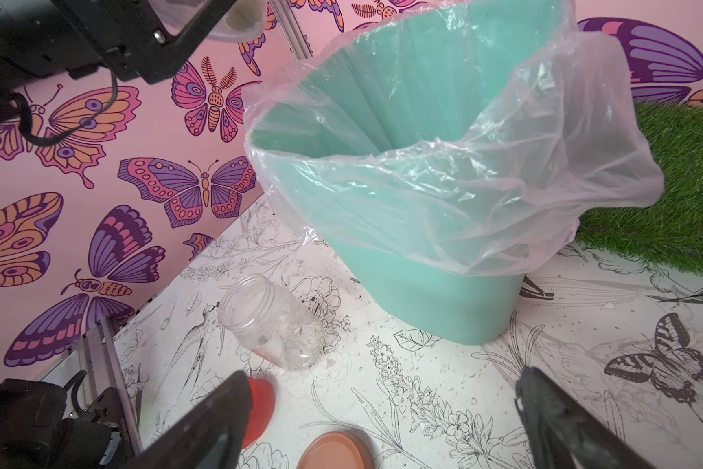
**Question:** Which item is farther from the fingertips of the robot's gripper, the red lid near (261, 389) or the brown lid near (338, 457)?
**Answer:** red lid

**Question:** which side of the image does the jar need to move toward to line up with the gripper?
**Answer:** right

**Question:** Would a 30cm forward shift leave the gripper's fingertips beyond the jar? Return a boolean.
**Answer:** True

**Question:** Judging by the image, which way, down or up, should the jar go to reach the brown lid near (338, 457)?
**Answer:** down

